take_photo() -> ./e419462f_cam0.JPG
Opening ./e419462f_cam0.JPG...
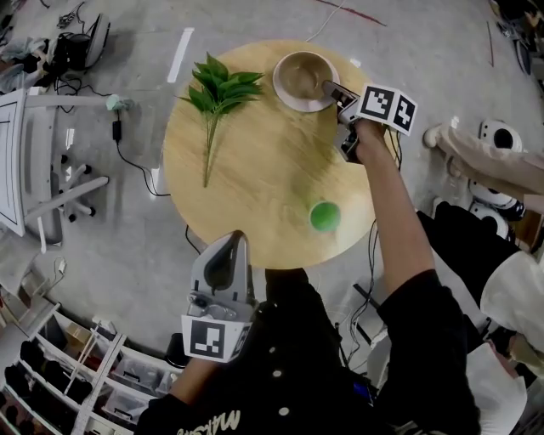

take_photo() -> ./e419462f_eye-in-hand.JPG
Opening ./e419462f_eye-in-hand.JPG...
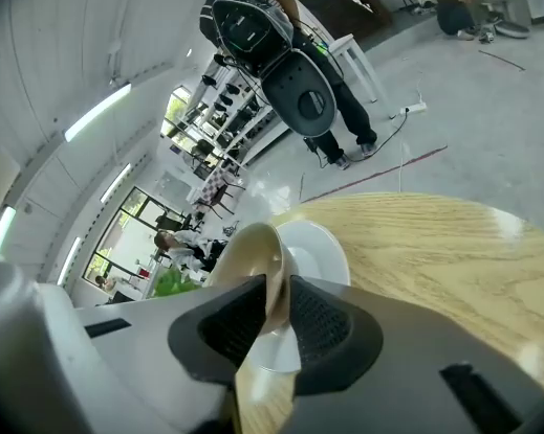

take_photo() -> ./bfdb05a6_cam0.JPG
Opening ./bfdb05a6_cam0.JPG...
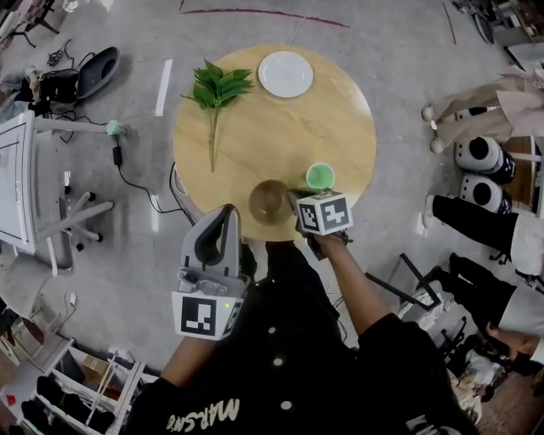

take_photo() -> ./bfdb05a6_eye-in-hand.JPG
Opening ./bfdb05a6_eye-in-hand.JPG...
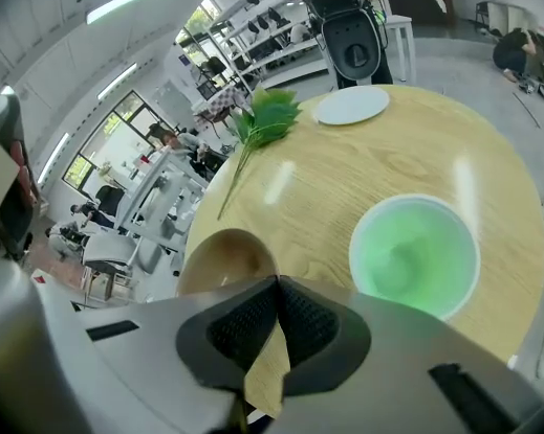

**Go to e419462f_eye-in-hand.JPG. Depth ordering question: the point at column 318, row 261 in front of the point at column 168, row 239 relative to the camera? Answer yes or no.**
Yes.

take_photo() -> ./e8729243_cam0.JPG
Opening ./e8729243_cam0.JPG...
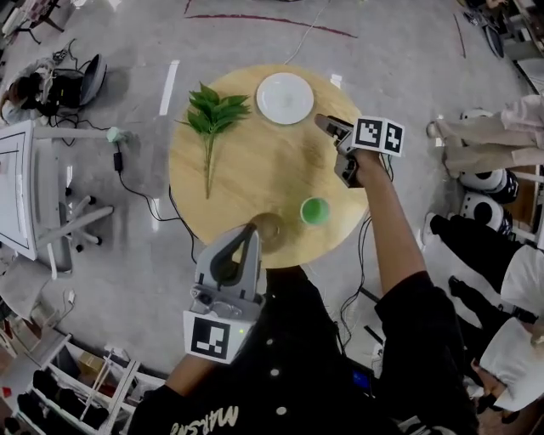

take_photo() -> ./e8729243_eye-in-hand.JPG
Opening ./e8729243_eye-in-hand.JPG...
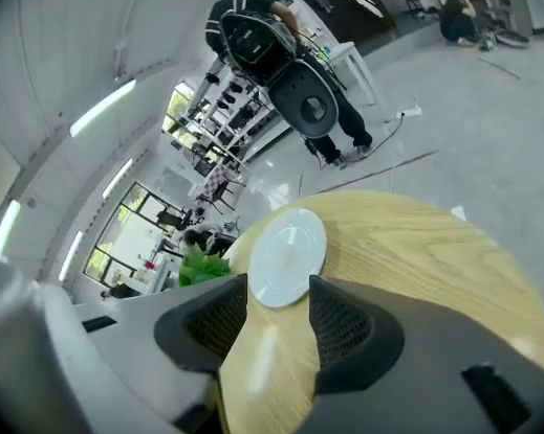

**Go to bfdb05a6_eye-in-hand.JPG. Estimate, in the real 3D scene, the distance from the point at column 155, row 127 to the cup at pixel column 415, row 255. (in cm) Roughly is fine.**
A string stretched from the point at column 155, row 127 to the cup at pixel column 415, row 255 would measure 484 cm.

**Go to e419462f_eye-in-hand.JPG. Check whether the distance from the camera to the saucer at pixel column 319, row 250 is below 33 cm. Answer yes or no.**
Yes.

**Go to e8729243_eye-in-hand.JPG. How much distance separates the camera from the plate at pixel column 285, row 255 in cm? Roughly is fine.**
The plate at pixel column 285, row 255 appears at a camera distance of 23 cm.

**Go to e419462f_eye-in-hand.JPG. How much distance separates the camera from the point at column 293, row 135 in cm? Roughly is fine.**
From the lens, the point at column 293, row 135 is about 244 cm away.

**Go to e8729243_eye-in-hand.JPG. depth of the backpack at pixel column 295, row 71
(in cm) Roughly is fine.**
The backpack at pixel column 295, row 71 appears at a camera distance of 66 cm.

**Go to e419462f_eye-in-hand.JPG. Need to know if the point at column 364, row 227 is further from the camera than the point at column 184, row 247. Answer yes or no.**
No.

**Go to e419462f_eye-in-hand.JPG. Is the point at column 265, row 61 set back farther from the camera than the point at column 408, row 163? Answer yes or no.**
No.

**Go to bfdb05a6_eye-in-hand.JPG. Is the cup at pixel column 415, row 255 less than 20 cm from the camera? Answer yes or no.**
Yes.

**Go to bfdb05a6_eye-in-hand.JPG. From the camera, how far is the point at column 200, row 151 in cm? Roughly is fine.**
From the lens, the point at column 200, row 151 is about 154 cm away.

